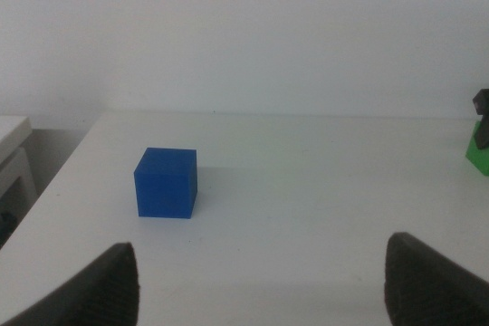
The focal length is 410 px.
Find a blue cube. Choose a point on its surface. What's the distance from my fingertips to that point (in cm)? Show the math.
Where the fingertips would meet: at (269, 263), depth: about 11.9 cm
Blue cube: at (166, 171), depth: about 38.3 cm
Ahead = object depth - fingertip depth = 38.3 - 11.9 = 26.4 cm
Right of the fingertips: about -8.8 cm
Down from the fingertips: about -2.2 cm
Distance = sqrt(ahead^2 + right^2 + down^2) = sqrt(26.4^2 + (-8.8)^2 + (-2.2)^2) = 27.9 cm
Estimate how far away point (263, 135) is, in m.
0.588
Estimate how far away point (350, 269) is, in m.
0.354
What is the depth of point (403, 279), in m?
0.105
